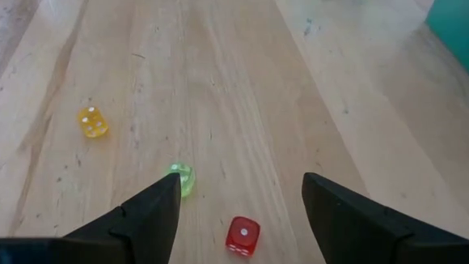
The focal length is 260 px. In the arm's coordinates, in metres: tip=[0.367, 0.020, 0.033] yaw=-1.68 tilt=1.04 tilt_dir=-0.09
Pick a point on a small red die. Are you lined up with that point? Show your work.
Small red die: at (243, 236)
Spot straight below the gripper: (237, 214)
Error right in the image ≈ 0.002 m
Error up in the image ≈ -0.014 m
Image right, in the arm's axes = (cos(yaw), sin(yaw)) = (cos(-1.68), sin(-1.68)) = (-0.109, -0.994)
Image up, in the arm's axes = (-sin(yaw), cos(yaw)) = (0.994, -0.109)
Move = error right · image right + error up · image up = 0.002 · (-0.109, -0.994) + (-0.014) · (0.994, -0.109) = (-0.014, 0.000) m
Goal = tip + move = (0.367, 0.020) + (-0.014, 0.000) = (0.353, 0.020) m
Distance to move = √((-0.014)² + 0.000²) = 0.014 m
Lined up (within 0.02 m)? 0.014 < 0.02, so yes
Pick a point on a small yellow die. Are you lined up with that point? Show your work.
Small yellow die: at (92, 121)
Spot straight below the gripper: (237, 214)
Error right in the image ≈ -0.085 m
Error up in the image ≈ 0.051 m
Image right, in the arm's axes = (cos(yaw), sin(yaw)) = (cos(-1.68), sin(-1.68)) = (-0.109, -0.994)
Image up, in the arm's axes = (-sin(yaw), cos(yaw)) = (0.994, -0.109)
Move = error right · image right + error up · image up = -0.085 · (-0.109, -0.994) + 0.051 · (0.994, -0.109) = (0.060, 0.079) m
Goal = tip + move = (0.367, 0.020) + (0.060, 0.079) = (0.427, 0.099) m
Distance to move = √(0.060² + 0.079²) = 0.099 m
Lined up (within 0.02 m)? 0.099 ≥ 0.02, so no
